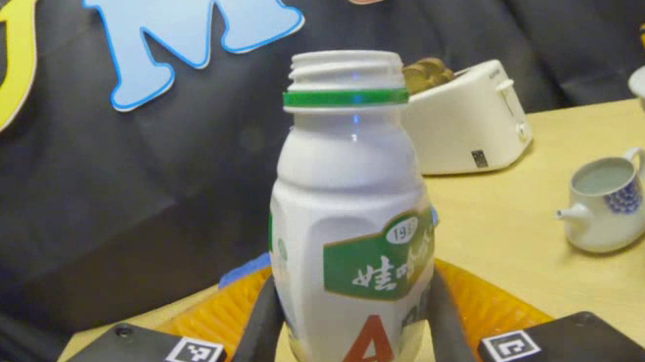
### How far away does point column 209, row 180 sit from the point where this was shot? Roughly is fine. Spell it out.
nineteen inches

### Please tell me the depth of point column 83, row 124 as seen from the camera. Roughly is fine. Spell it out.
sixteen inches

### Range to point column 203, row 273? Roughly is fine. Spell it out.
twenty inches

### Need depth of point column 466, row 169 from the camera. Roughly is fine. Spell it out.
eighteen inches

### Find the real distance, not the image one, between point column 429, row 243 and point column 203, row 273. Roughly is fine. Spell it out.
twenty inches

